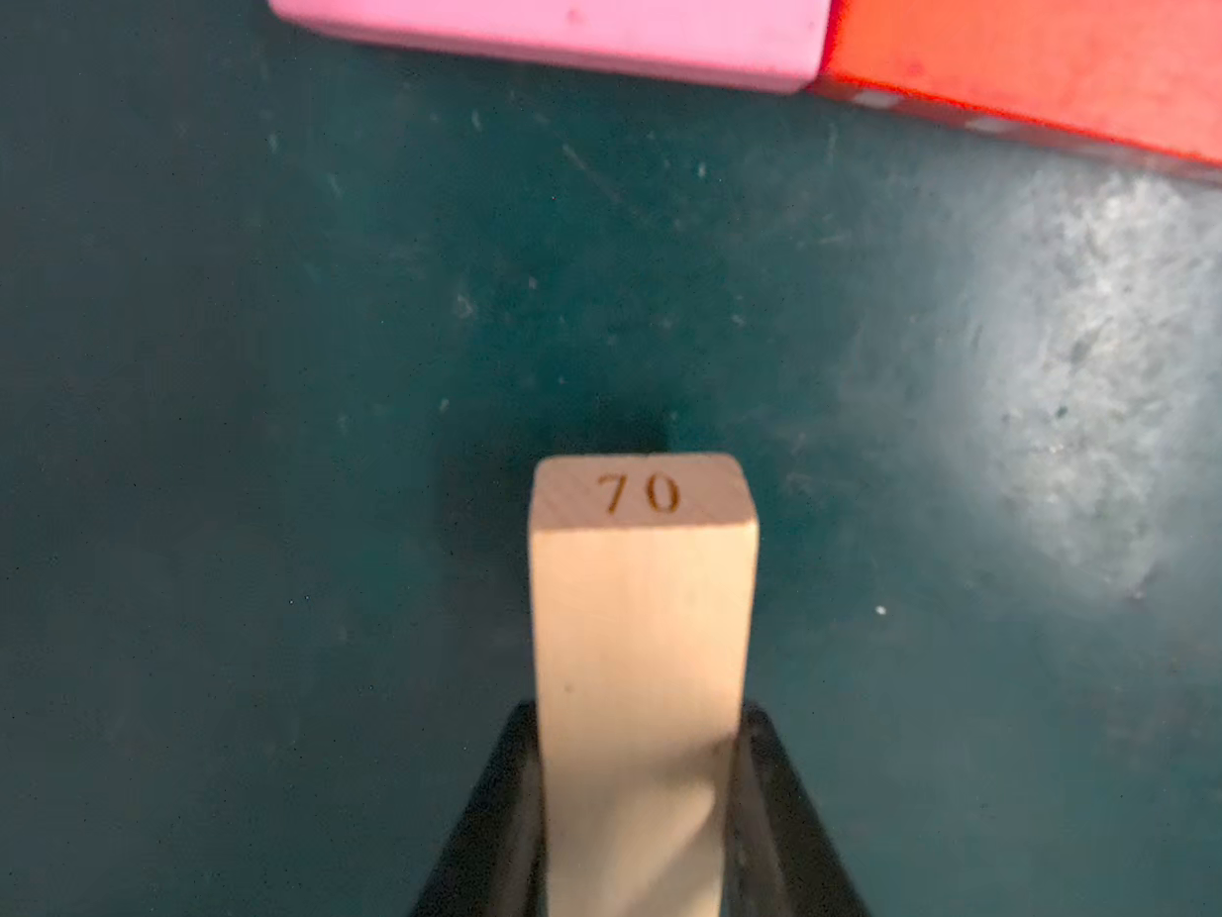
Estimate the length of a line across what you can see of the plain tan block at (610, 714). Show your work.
Physical size ~ 2.3 cm
Edges: (539, 716), (740, 711)
Size in the image = sqrt((740 - 539)**2 + (716 - 711)**2) = 201 px
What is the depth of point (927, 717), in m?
0.101
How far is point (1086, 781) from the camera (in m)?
0.102
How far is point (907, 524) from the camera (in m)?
0.093
